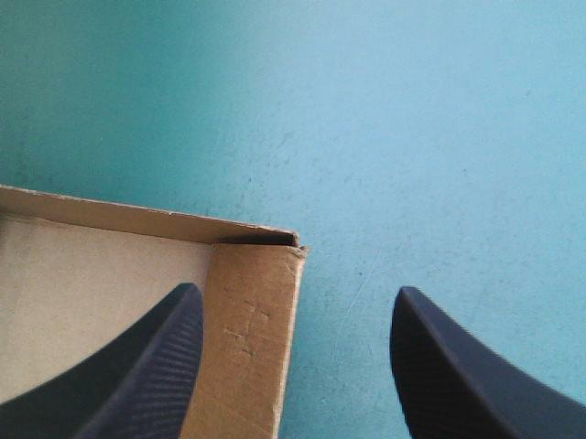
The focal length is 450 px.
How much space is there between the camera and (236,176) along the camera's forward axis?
35.2 cm

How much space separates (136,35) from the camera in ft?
1.219

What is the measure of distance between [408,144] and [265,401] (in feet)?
0.737

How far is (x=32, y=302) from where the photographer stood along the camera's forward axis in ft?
1.057

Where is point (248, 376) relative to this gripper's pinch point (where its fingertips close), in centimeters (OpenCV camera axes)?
(-2.5, 6.4, 12.2)

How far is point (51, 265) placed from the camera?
1.075 ft

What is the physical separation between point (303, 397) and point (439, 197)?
0.181m

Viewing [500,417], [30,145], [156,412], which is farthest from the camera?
[30,145]

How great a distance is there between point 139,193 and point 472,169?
259 mm

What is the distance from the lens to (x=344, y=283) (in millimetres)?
340

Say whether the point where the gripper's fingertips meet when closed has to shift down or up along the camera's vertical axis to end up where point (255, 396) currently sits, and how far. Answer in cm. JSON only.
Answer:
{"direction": "down", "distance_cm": 7.1}

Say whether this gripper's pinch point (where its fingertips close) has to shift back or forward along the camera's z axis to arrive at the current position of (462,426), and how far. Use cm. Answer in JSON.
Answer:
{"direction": "back", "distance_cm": 4.6}

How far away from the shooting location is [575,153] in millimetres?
365

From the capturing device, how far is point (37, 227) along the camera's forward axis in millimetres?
331

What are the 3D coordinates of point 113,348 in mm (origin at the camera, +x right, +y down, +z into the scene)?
(-33, 28, 86)

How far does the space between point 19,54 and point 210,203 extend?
19.5 centimetres

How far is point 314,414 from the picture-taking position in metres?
0.320

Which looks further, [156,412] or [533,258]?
[533,258]

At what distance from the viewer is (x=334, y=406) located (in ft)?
1.056

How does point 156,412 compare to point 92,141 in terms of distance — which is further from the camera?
point 92,141

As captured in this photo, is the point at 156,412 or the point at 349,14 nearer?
the point at 156,412

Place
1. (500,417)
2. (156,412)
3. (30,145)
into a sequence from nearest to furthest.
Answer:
(500,417) → (156,412) → (30,145)

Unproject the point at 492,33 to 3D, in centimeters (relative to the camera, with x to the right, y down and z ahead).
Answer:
(16.9, -13.9, 38.5)

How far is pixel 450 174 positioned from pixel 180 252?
0.711 ft

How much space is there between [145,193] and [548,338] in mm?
319

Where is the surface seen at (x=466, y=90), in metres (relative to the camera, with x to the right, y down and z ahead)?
(0.143, -0.089, 0.373)

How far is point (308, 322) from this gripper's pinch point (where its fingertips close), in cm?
21.9
